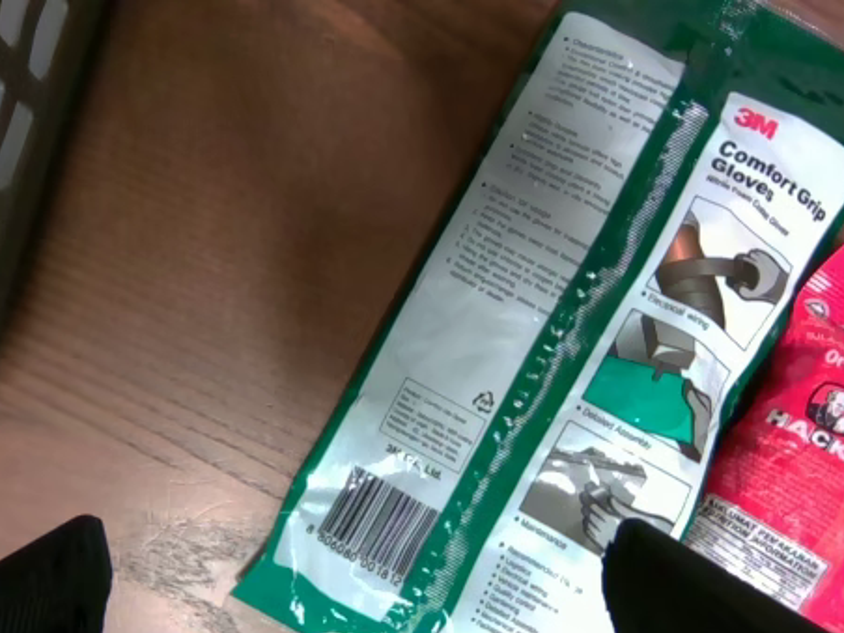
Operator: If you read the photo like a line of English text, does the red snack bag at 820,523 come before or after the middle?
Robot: After
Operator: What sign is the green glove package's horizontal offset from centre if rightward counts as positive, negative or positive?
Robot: Positive
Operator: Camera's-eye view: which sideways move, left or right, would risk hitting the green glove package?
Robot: Right
